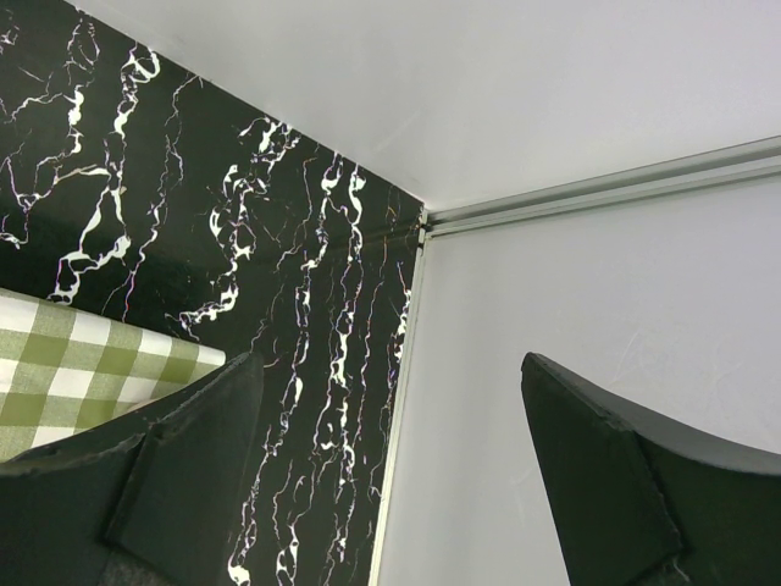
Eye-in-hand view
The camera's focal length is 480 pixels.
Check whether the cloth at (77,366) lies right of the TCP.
No
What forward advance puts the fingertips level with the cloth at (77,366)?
Approximately 11.8 cm.
